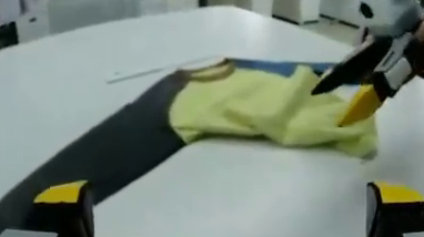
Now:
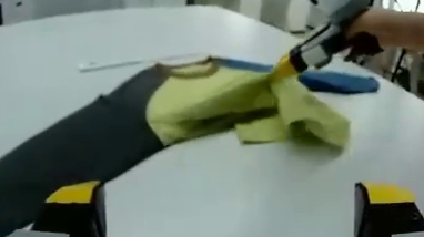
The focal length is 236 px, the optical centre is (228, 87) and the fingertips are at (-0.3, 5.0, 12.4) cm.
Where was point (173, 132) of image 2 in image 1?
[197, 134]
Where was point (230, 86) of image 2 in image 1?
[248, 87]
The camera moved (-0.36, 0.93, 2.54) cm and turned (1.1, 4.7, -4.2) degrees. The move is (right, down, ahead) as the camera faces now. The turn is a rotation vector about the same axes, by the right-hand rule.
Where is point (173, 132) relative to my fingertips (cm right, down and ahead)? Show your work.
In image 1: (197, 134)
Lens distortion: small
Without the rotation = (197, 134) rotated by (-1.1, -4.7, 4.2) degrees = (173, 136)
Parallax in y = 136 − 132 = 4 px, too small to triangulate
Depth by eye ≈ 28.1 cm
Right of the camera ≈ -6.7 cm
Down from the camera ≈ 5.6 cm
From the fingertips = (right, down, depth) − fingertips = (-6.7, 5.6, 28.1) − (-0.3, 5.0, 12.4) = (-6.4, 0.6, 15.7) cm
Between the fingers? no
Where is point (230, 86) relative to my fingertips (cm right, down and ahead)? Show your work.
In image 1: (248, 87)
Lens distortion: small
Without the rotation = (248, 87) rotated by (-1.1, -4.7, 4.2) degrees = (228, 92)
Parallax in y = 92 − 86 = 6 px, too small to triangulate
Depth by eye ≈ 32.4 cm
Right of the camera = (x − centre x) × depth / focal length = (230 − 228) × 32.4 / 236 = 0.3 cm
Down from the camera = (y − centre y) × depth / focal length = (86 − 87) × 32.4 / 236 = -0.1 cm
From the fingertips = (right, down, depth) − fingertips = (0.3, -0.1, 32.4) − (-0.3, 5.0, 12.4) = (0.6, -5.1, 20.0) cm
Between the fingers? no
